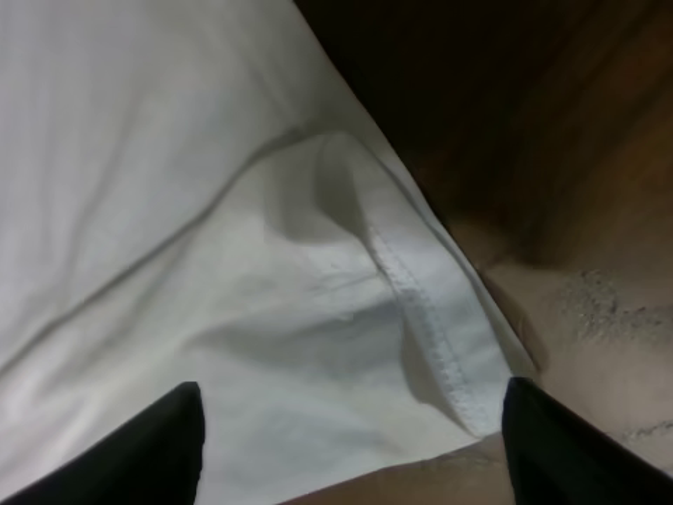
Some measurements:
The spot at pixel [247, 126] — depth? Round it. Tell me briefly.
Depth: 6 in.
Let me know the depth of the spot at pixel [377, 167]. Round it. Tell me briefly.
About 5 in from the camera.
How far is the spot at pixel [225, 56] located from the spot at pixel [173, 122]? Round it. Tell me briefly.
Close to 1 in.
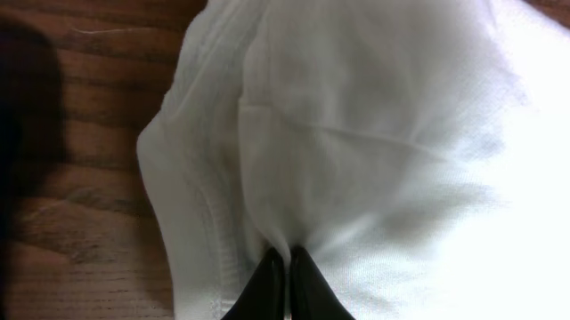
The spot at pixel [488, 282] — depth? Round it. Tell me briefly.
Depth: 4 in.
Let me know the depth of the spot at pixel [80, 244]. Round it. Tell me briefly.
About 3 in from the camera.
How far is the spot at pixel [112, 78] located from the spot at pixel [540, 200]? Round it. Tell me briefly.
Close to 6 in.
